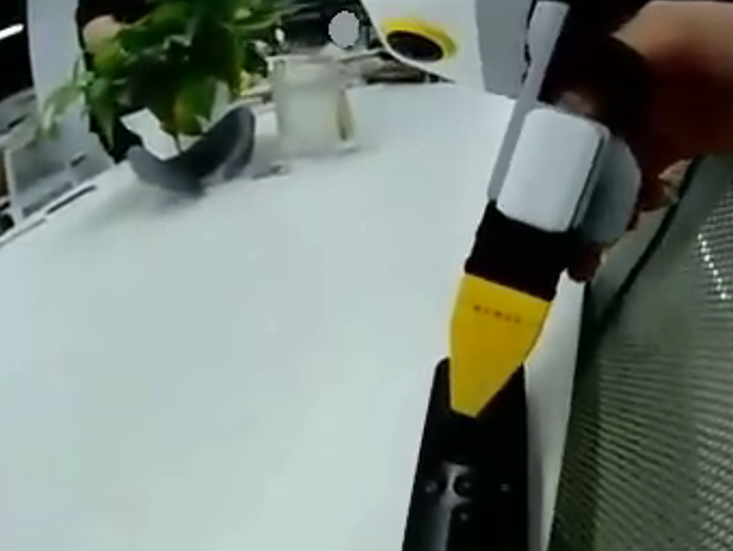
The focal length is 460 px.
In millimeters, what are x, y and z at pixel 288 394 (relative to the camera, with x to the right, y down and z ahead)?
(-37, 53, 205)

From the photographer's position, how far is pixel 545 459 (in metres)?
0.146

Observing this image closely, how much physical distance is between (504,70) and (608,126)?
0.055 metres

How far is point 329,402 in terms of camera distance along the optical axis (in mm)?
195

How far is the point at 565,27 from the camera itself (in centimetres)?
10.1

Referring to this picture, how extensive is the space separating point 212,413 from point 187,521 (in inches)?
2.33

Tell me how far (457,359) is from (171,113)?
23.26 inches

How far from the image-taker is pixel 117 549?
14.0cm

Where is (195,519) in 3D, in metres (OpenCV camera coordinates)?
(-0.071, 0.088, 0.150)

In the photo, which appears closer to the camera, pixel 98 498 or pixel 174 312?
pixel 98 498

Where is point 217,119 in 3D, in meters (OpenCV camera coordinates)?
(-0.213, -0.222, 0.594)

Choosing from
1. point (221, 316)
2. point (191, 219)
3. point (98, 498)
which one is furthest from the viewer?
point (191, 219)

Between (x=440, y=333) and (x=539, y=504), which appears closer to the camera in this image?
(x=539, y=504)

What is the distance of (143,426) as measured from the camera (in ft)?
0.662

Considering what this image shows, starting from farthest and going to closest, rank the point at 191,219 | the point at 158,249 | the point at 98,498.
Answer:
1. the point at 191,219
2. the point at 158,249
3. the point at 98,498

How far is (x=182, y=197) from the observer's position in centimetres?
55.0

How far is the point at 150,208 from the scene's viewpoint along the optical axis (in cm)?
54.7

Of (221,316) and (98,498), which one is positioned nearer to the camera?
(98,498)

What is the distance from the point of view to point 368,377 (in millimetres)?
206

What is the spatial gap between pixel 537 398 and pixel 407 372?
0.060m

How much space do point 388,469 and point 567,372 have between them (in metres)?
0.090

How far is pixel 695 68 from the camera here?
10.4 cm

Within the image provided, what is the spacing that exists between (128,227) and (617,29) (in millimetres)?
526
